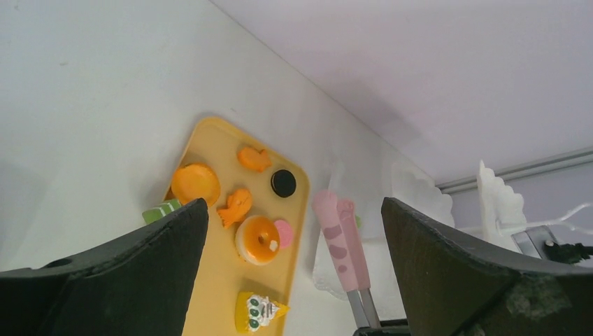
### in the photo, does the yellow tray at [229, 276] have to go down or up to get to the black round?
up

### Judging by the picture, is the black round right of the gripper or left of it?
left

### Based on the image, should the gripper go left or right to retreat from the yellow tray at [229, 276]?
right

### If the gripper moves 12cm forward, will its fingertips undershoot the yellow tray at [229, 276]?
no

